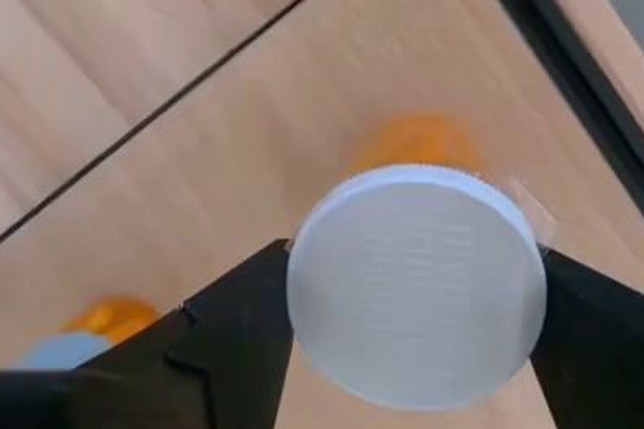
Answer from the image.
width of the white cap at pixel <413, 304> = 5 centimeters
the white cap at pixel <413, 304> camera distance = 9 centimeters
